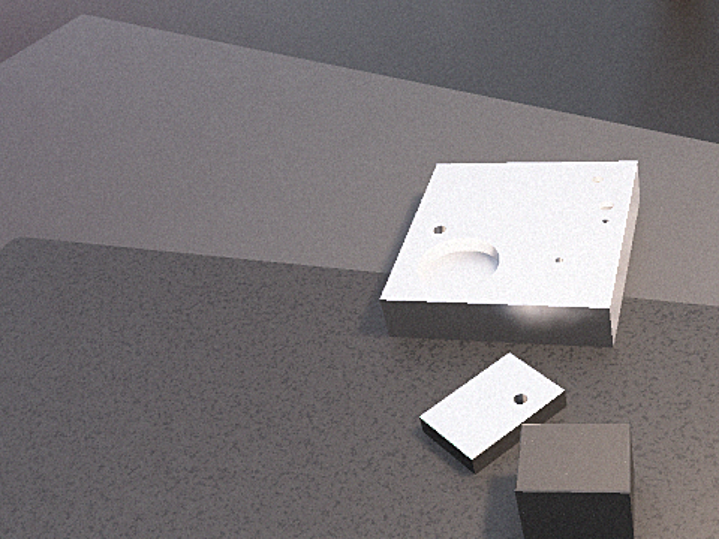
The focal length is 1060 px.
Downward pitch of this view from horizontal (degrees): 37
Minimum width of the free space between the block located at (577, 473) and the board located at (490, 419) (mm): 20
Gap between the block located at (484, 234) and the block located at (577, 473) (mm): 92
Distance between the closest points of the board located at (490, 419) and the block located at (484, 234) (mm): 21
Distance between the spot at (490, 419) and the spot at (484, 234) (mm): 143
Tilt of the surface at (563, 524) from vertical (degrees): 0
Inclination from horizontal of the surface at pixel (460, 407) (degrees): 0
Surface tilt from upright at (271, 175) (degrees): 90
